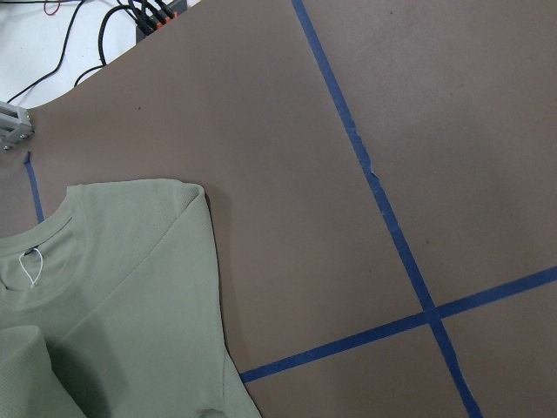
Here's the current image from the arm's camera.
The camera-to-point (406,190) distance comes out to 35.5 centimetres.
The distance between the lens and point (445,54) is 35.7 centimetres.
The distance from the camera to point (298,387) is 36.9 centimetres.
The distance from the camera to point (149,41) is 48.2 centimetres.
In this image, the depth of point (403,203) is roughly 35.5 centimetres.
